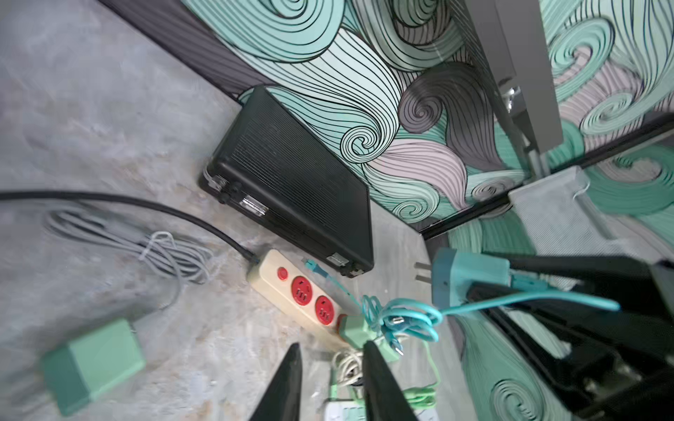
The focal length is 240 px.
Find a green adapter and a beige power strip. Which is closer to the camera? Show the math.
Green adapter: at (85, 367), depth ≈ 15.9 cm
Beige power strip: at (277, 279), depth ≈ 30.0 cm
Compare the depths: 15.9 < 30.0
Closer to the camera: green adapter
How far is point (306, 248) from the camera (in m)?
0.38
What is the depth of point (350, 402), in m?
0.33
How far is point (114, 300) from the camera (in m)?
0.20
